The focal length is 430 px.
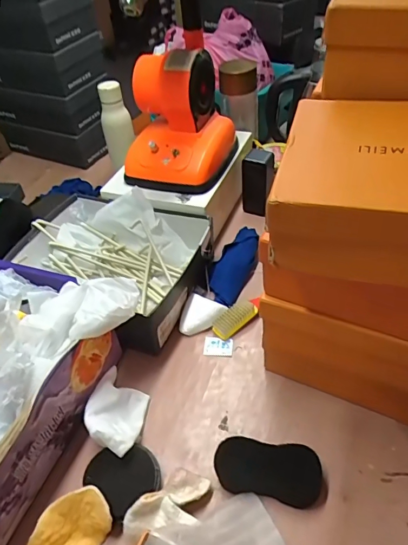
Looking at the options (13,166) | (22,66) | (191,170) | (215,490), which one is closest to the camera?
(215,490)

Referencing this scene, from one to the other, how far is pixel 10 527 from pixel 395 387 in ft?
1.584

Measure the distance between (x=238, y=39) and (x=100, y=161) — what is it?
1.437 feet

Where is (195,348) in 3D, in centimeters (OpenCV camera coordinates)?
(-1.3, 12.2, 69.2)

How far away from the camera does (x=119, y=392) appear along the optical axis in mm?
609

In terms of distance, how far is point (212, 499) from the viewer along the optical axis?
534mm

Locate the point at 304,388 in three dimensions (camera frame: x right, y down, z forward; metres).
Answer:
(0.147, 0.169, 0.632)

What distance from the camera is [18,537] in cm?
52.0

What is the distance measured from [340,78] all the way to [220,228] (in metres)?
0.490

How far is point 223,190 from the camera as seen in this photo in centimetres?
93.5

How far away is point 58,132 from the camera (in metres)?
1.063

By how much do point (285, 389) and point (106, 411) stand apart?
0.846ft

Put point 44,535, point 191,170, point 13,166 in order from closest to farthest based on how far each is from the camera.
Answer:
point 44,535
point 191,170
point 13,166

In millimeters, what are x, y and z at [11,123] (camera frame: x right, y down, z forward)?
(-499, -385, 1115)

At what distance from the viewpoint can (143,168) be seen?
807mm

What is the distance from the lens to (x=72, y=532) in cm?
50.0

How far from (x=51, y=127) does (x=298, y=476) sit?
938mm

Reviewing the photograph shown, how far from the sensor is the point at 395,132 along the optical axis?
0.472 metres

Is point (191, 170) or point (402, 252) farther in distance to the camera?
point (191, 170)

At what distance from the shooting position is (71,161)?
1.128 meters

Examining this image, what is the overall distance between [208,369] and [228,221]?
38.1 centimetres

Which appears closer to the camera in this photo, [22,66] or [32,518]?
[32,518]

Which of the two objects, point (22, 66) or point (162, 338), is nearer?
point (162, 338)
